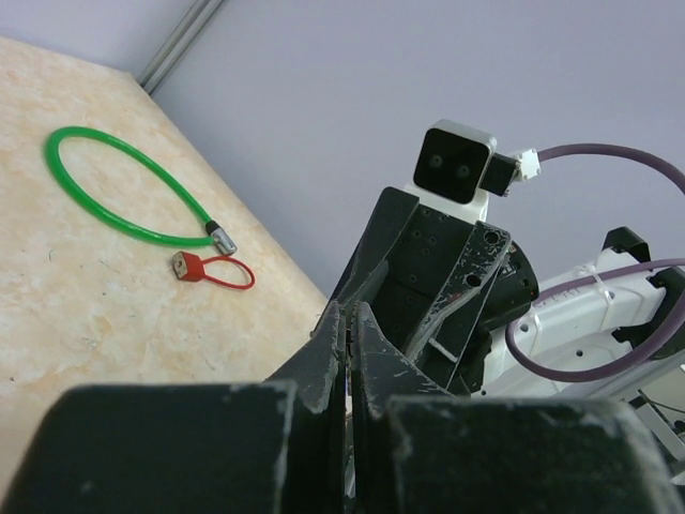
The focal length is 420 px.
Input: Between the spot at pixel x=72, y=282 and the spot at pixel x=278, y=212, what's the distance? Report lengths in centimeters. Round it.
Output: 47 centimetres
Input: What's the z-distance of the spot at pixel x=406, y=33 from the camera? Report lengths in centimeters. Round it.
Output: 71 centimetres
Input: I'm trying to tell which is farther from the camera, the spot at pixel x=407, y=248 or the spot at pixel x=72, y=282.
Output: the spot at pixel x=72, y=282
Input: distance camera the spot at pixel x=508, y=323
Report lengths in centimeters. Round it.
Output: 35 centimetres
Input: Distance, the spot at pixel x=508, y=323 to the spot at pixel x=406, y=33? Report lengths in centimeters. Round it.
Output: 57 centimetres
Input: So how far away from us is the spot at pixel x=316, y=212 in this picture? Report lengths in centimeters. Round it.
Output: 81 centimetres
